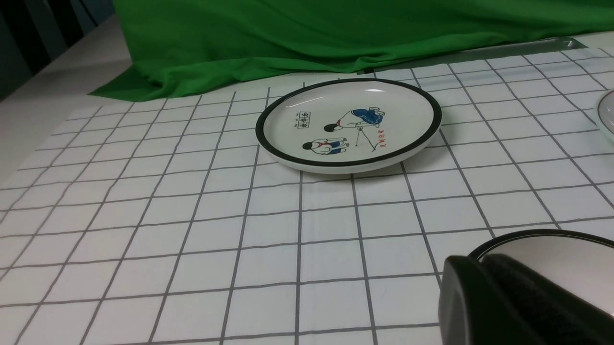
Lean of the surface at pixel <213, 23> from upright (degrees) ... 1 degree
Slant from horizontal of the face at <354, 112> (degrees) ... 1 degree
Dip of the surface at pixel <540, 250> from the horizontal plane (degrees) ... 66 degrees
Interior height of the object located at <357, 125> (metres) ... 0.018 meters
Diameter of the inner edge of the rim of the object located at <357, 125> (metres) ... 0.178 meters
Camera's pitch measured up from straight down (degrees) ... 55 degrees
